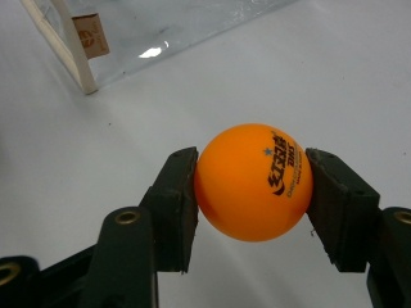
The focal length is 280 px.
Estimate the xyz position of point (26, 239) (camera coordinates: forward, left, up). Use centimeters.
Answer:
(17.0, 10.3, -5.0)

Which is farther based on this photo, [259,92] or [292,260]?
[259,92]

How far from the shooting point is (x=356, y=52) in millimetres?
242

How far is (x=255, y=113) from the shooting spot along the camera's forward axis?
8.27 inches

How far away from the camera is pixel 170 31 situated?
10.52 inches

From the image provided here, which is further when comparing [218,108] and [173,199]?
[218,108]

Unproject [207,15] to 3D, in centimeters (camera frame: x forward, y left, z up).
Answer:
(27.9, -0.2, 13.9)

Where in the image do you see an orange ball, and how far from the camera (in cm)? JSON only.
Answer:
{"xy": [252, 181], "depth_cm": 6.5}

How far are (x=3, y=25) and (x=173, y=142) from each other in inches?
8.70

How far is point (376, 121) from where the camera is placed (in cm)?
20.1

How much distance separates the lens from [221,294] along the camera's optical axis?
14.7 centimetres

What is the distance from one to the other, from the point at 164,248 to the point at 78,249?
0.378ft

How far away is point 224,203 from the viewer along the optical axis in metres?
0.069

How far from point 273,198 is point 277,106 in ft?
0.525

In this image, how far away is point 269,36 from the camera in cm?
25.9

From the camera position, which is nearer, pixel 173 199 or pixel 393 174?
pixel 173 199

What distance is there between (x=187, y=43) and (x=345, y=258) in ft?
0.765

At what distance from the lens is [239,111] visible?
0.212 m
